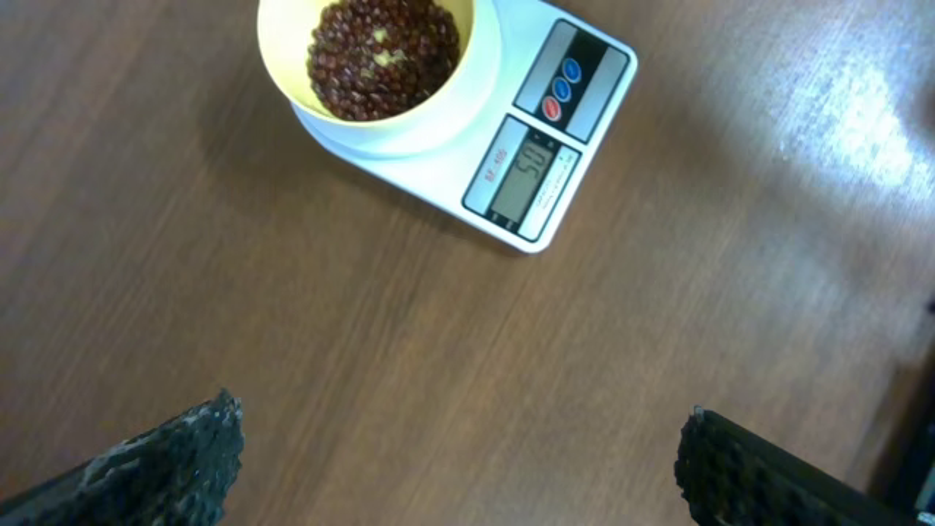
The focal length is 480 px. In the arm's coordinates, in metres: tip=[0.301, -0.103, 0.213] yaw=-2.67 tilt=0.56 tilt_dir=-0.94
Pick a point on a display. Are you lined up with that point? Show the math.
Display: pixel (533, 158)
Where the gripper would land: (499, 347)
Offset right in the image ≈ 0.023 m
Offset up in the image ≈ 0.123 m
Image right, in the arm's axes = (cos(yaw), sin(yaw)) = (cos(-2.67), sin(-2.67)) = (-0.891, -0.454)
Image up, in the arm's axes = (-sin(yaw), cos(yaw)) = (0.454, -0.891)
Move = offset right * image right + offset up * image up = 0.023 * (-0.891, -0.454) + 0.123 * (0.454, -0.891) = (0.035, -0.120) m
Goal = tip + move = (0.301, -0.103) + (0.035, -0.120) = (0.336, -0.223) m
Distance to move = sqrt(0.035^2 + (-0.120)^2) = 0.125 m
Lined up (within 0.02 m)? 0.125 >= 0.02, so no
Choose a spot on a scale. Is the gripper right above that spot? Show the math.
Scale: pixel (491, 161)
Where the gripper would land: (499, 347)
Offset right in the image ≈ -0.004 m
Offset up in the image ≈ 0.120 m
Image right, in the arm's axes = (cos(yaw), sin(yaw)) = (cos(-2.67), sin(-2.67)) = (-0.891, -0.454)
Image up, in the arm's axes = (-sin(yaw), cos(yaw)) = (0.454, -0.891)
Move = offset right * image right + offset up * image up = -0.004 * (-0.891, -0.454) + 0.120 * (0.454, -0.891) = (0.058, -0.105) m
Goal = tip + move = (0.301, -0.103) + (0.058, -0.105) = (0.359, -0.208) m
Distance to move = sqrt(0.058^2 + (-0.105)^2) = 0.120 m
Lined up (within 0.02 m)? 0.120 >= 0.02, so no
